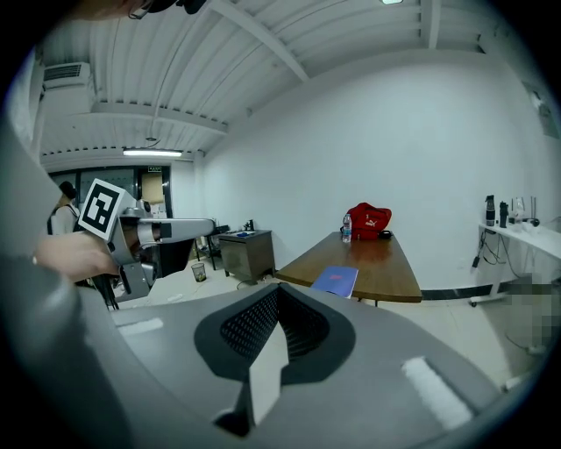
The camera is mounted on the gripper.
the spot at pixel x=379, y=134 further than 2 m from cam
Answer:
No.
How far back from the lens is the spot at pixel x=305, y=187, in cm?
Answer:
About 151.5 cm.
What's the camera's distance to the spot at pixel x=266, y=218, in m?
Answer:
About 1.965 m.
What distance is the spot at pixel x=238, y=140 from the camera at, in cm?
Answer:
About 214.4 cm.
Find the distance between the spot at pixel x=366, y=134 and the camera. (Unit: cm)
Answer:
About 102.0 cm.
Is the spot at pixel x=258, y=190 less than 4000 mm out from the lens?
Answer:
Yes.
